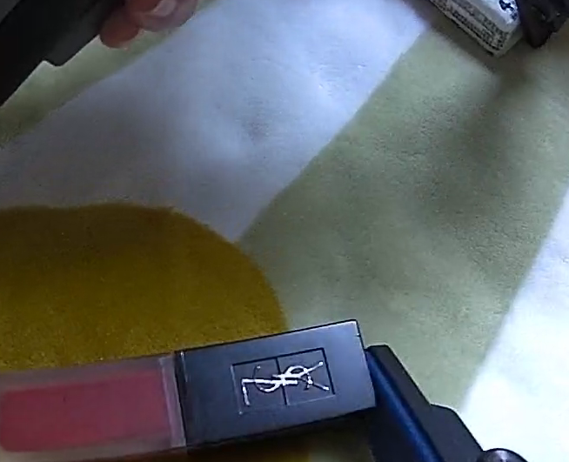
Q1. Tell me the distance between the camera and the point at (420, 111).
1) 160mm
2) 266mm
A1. 1

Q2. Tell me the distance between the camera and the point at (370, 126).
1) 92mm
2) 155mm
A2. 2

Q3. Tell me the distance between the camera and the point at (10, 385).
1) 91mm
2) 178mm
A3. 1

